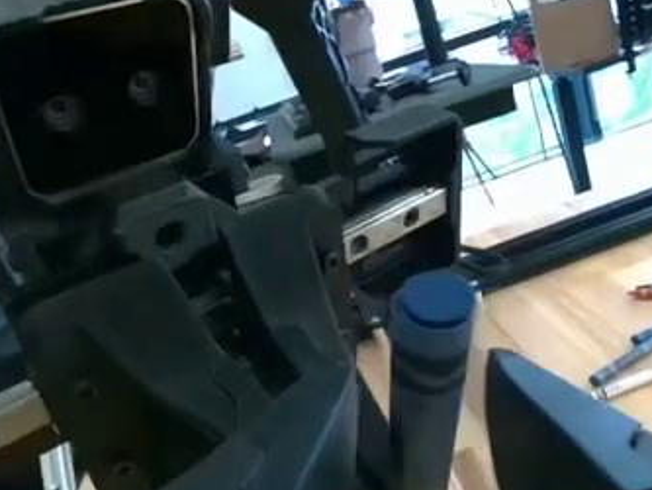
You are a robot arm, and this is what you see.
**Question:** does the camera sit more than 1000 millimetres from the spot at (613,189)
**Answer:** No

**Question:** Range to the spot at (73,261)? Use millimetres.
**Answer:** Maybe 147 millimetres.

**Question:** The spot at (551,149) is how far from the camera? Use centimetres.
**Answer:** The spot at (551,149) sits about 347.8 centimetres away.

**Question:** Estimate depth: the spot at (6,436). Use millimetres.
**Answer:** Around 139 millimetres.

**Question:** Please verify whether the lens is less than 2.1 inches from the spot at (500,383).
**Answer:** No

